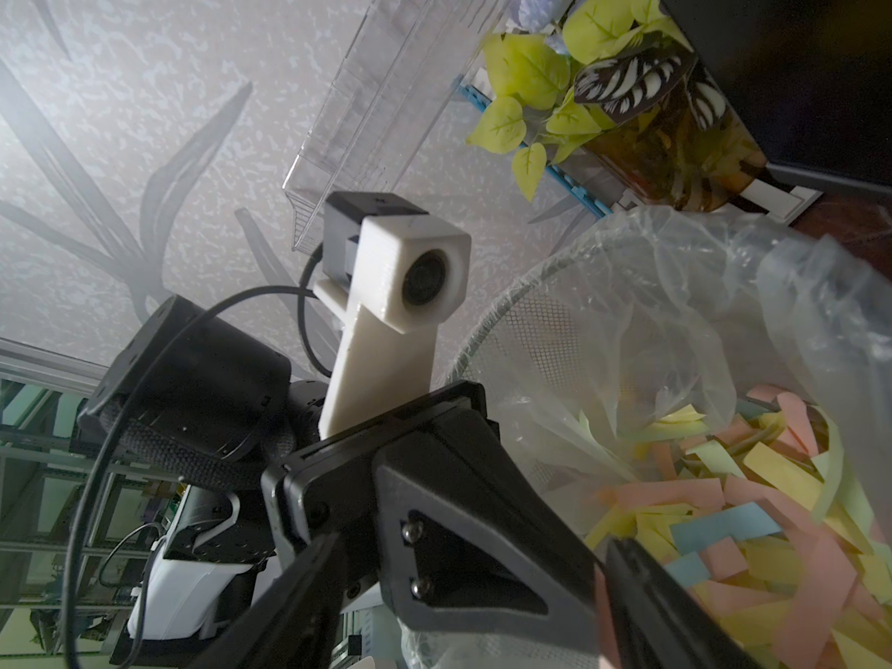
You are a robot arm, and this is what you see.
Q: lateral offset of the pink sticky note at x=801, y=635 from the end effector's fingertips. right 0.192 metres
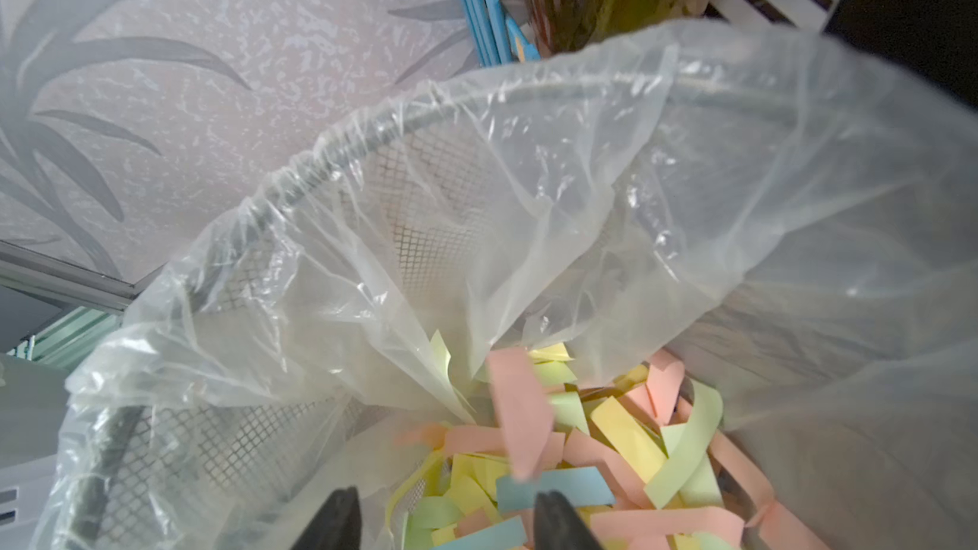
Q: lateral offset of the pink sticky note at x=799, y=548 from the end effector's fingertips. right 0.139 metres
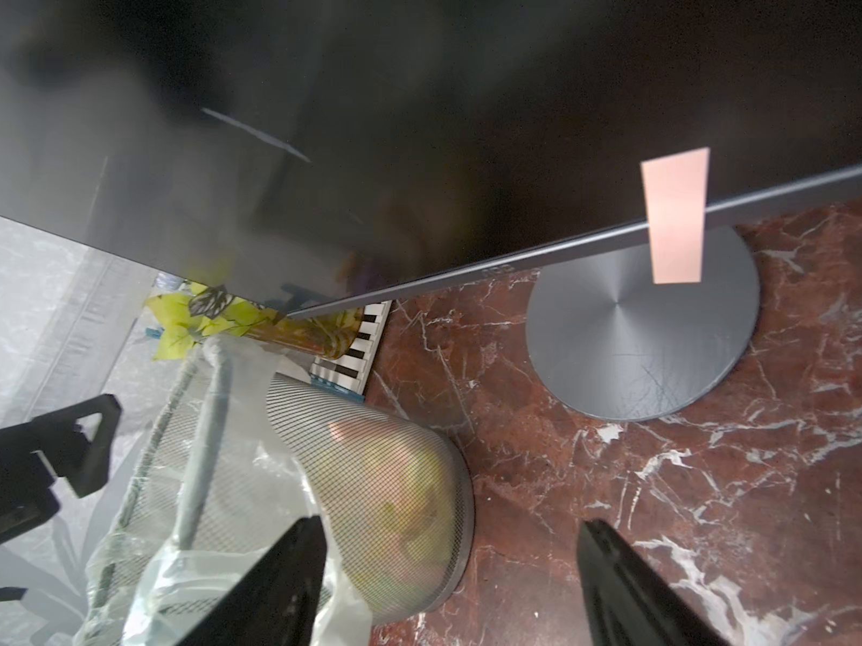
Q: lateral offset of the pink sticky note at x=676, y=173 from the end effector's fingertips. right 0.081 metres
